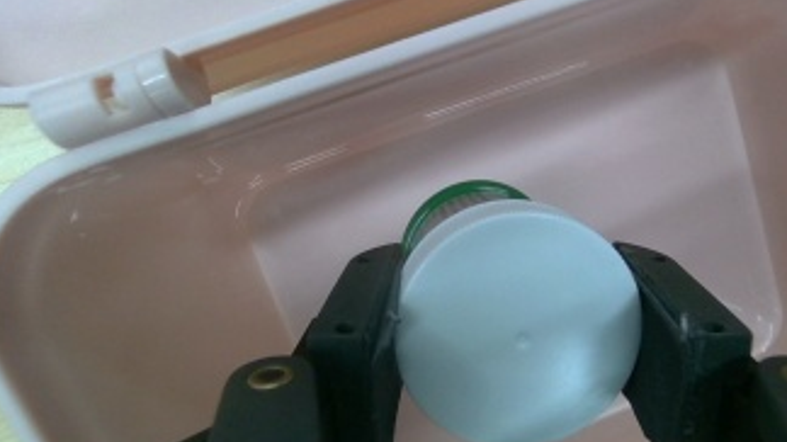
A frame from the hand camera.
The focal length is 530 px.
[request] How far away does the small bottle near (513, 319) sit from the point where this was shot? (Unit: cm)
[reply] 8.6 centimeters.
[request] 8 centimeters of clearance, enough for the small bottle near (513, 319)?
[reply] Yep.
